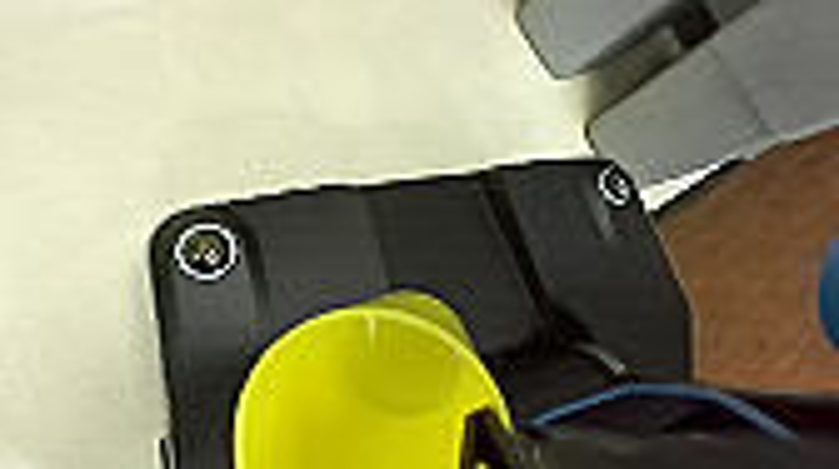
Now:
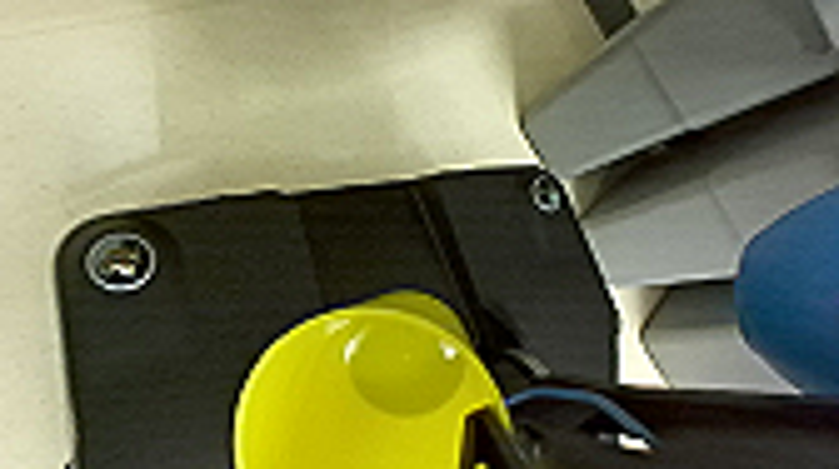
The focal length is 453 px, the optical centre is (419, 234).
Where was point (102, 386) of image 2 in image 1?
[190, 369]
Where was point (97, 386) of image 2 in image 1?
[186, 369]
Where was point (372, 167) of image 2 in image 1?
[429, 159]
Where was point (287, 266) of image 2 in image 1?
[357, 257]
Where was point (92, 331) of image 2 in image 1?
[181, 317]
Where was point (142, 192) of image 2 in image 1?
[213, 186]
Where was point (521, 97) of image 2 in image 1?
[581, 84]
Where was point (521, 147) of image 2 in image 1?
[581, 136]
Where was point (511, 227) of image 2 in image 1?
[578, 218]
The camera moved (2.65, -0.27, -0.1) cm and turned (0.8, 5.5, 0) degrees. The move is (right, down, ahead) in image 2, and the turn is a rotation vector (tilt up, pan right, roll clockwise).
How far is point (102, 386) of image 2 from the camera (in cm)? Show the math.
Same point in image 1: (190, 369)
Lens distortion: small
Corrected for the turn = (190, 369) rotated by (-0.8, -5.5, 0) degrees = (131, 384)
Disparity in x = 131 − 102 = 29 px
Pixels from centre = 131 − 419 = -288 px
Depth = (focal length × move right − pixels from centre × move ahead) ÷ disparity = (453 × 2.65 − (-288) × (-0.1)) ÷ 29 = (1200.45 − 28.8) ÷ 29 = 1171.65 ÷ 29 = 40.4 cm
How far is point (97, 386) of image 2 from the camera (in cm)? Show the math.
Same point in image 1: (186, 369)
Lens distortion: small
Corrected for the turn = (186, 369) rotated by (-0.8, -5.5, 0) degrees = (127, 384)
Disparity in x = 127 − 97 = 30 px
Pixels from centre = 127 − 419 = -292 px
Depth = (focal length × move right − pixels from centre × move ahead) ÷ disparity = (453 × 2.65 − (-292) × (-0.1)) ÷ 30 = (1200.45 − 29.2) ÷ 30 = 1171.25 ÷ 30 = 39.0 cm
